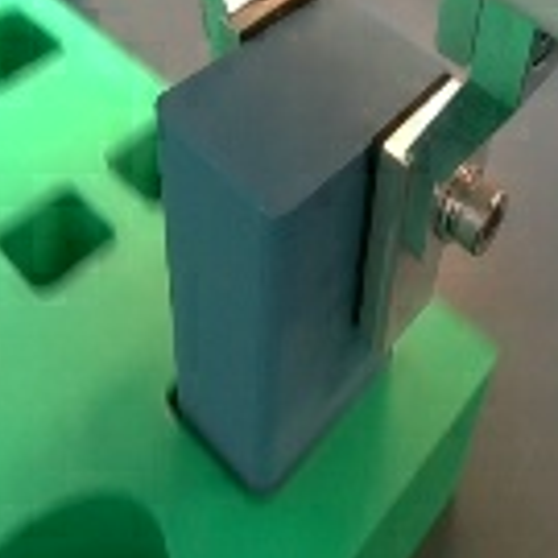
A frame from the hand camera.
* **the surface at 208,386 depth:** 137 millimetres
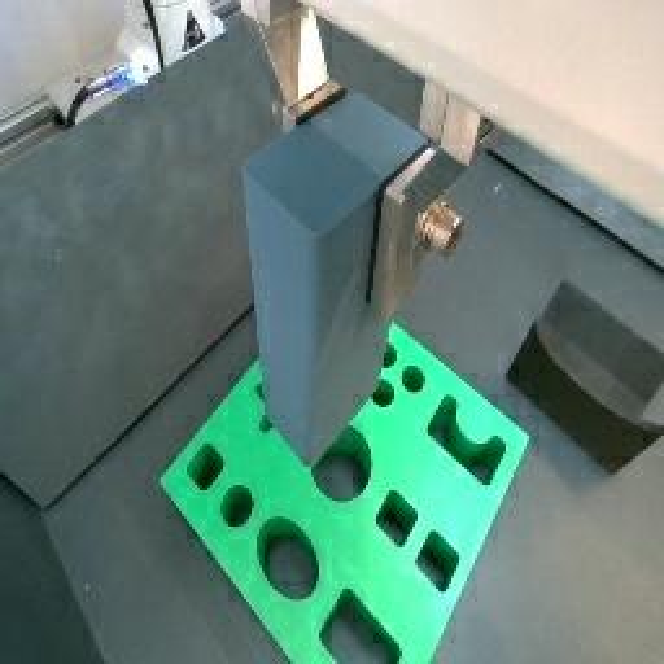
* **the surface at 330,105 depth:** 133 millimetres
